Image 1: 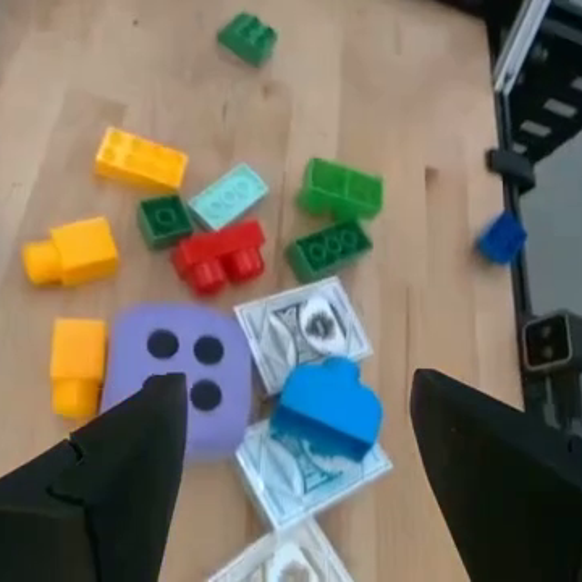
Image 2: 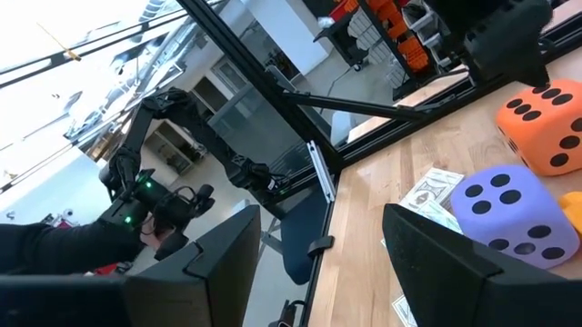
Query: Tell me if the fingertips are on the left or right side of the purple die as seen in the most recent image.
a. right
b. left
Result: b
